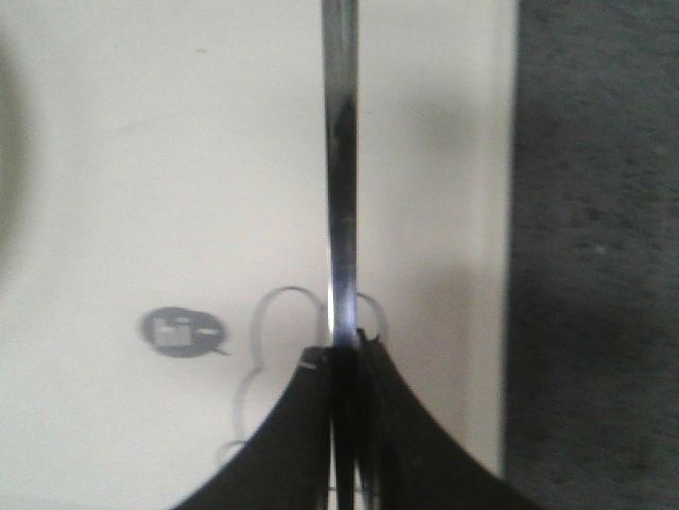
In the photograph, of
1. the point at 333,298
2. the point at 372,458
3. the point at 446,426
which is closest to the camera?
the point at 372,458

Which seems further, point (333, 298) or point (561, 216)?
point (561, 216)

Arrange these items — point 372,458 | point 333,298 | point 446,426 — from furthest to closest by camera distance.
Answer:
point 446,426, point 333,298, point 372,458

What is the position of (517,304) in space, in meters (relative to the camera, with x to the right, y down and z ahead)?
(0.066, 0.023, 0.192)

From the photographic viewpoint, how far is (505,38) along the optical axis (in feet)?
0.628

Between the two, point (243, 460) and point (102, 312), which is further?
point (102, 312)

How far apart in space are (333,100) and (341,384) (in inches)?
2.12

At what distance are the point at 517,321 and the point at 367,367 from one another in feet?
0.361

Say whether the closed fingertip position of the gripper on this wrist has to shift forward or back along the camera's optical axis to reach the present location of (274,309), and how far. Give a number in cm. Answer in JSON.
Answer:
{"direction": "forward", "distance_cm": 7.6}

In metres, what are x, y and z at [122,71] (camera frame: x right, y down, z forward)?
(-0.080, -0.064, 0.198)

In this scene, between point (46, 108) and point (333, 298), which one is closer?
point (333, 298)

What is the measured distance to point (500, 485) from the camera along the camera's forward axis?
0.213 feet

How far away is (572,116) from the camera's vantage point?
195mm

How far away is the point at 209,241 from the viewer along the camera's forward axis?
0.638ft

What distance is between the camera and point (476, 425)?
0.189 metres

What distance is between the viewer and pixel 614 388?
0.623 feet

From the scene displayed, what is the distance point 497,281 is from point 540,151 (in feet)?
0.167

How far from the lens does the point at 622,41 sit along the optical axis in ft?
0.645

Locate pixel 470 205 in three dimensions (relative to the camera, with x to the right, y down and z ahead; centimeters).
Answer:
(4.9, -1.4, 19.2)

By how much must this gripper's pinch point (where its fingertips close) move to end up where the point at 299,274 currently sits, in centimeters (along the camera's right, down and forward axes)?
(-1.7, -2.0, 7.7)

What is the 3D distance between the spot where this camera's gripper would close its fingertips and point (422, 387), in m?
0.082

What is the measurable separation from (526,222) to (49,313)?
0.179 m

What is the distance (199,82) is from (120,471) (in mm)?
145

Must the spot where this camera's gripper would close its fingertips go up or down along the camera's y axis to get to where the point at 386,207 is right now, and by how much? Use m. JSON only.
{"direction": "up", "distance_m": 0.045}

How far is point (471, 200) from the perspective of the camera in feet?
0.629

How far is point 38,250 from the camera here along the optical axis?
19.5 centimetres

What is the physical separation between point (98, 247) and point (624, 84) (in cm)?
20.4
